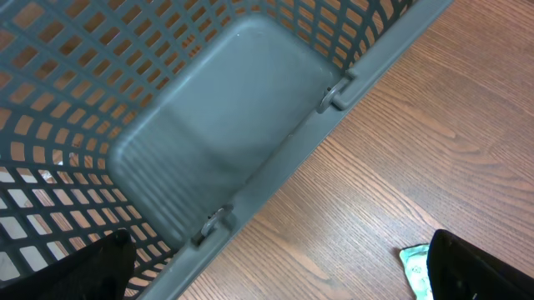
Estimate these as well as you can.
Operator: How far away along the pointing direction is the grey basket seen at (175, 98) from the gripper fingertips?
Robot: about 37.1 centimeters
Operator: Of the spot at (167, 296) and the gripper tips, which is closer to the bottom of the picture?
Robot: the spot at (167, 296)
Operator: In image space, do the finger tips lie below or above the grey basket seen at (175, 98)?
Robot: below
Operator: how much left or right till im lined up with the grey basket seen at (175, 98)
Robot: left by 15.5 centimeters
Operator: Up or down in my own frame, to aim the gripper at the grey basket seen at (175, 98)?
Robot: down
